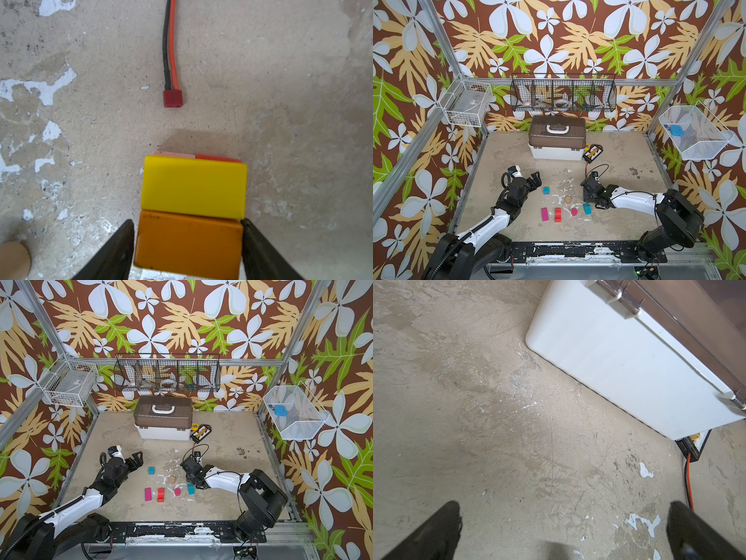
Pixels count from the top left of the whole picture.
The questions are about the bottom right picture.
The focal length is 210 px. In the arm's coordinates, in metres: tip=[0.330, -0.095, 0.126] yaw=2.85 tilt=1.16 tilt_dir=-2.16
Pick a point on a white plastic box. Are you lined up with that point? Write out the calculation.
White plastic box: at (623, 372)
Going straight down, the gripper lands at: (483, 534)
Error right in the image ~ 0.123 m
Error up in the image ~ 0.165 m
Image right, in the arm's axes = (cos(yaw), sin(yaw)) = (cos(2.85), sin(2.85)) = (-0.958, 0.287)
Image up, in the arm's axes = (-sin(yaw), cos(yaw)) = (-0.287, -0.958)
Move = error right * image right + error up * image up = 0.123 * (-0.958, 0.287) + 0.165 * (-0.287, -0.958) = (-0.165, -0.123) m
Goal = tip + move = (0.330, -0.095) + (-0.165, -0.123) = (0.165, -0.218) m
Length of the move = sqrt((-0.165)**2 + (-0.123)**2) = 0.206 m
Lined up (within 0.02 m)? 0.206 >= 0.02, so no
